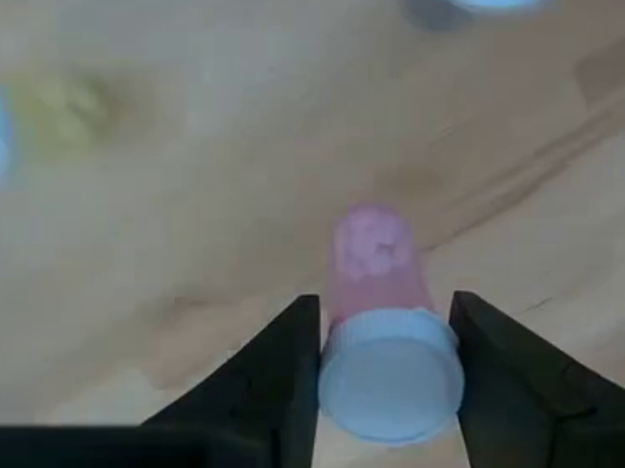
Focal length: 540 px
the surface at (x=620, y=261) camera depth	221 mm
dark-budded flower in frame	no
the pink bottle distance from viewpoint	113 mm
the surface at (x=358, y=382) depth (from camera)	88 mm
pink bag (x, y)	not in this picture
